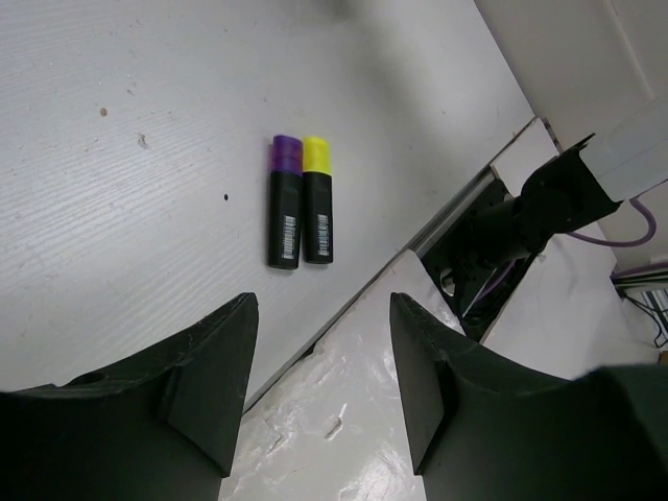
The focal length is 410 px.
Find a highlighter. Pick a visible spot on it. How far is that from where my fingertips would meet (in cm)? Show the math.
Where the fingertips would meet: at (320, 300), depth ≈ 14.9 cm
Highlighter: at (318, 223), depth ≈ 32.3 cm
Forward = object depth − fingertip depth = 32.3 − 14.9 = 17.4 cm
Right of the fingertips ≈ -0.8 cm
Down from the fingertips ≈ -4.2 cm
Total distance = √(forward² + right² + down²) = √(17.4² + (-0.8)² + (-4.2)²) = 17.9 cm
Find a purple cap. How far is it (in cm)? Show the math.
Position in the image: (286, 151)
Edge pixels: (273, 154), (302, 156)
Apparent span = √((302 − 273)² + (156 − 154)²) = 29 px
Real span ≈ 2.3 cm
Distance = focal length × real span ÷ apparent span = 410 × 2.3 ÷ 29 = 32.5 cm
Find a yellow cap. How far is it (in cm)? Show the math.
Position in the image: (316, 148)
Edge pixels: (303, 156), (329, 156)
Apparent span = 329 − 303 = 26 px
Real span ≈ 2.2 cm
Distance = focal length × real span ÷ apparent span = 410 × 2.2 ÷ 26 = 34.7 cm
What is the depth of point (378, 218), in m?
0.382
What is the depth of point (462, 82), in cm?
52.7
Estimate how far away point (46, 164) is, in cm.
23.5
